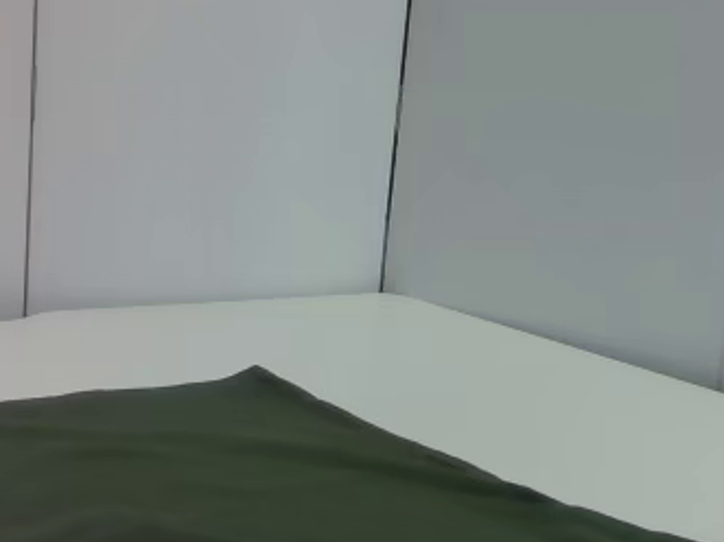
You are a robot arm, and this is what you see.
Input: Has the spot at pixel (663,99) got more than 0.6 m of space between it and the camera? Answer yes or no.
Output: Yes.
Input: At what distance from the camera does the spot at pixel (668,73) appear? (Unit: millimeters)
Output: I'd estimate 1067 mm.
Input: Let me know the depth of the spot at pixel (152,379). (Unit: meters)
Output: Depth: 0.909 m.
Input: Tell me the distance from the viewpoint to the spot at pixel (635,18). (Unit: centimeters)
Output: The camera is 108.5 cm from the spot at pixel (635,18).
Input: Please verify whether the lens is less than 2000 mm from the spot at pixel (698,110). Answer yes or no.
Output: Yes.
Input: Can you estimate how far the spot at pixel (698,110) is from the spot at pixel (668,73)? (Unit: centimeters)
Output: Best guess: 4.1 cm.
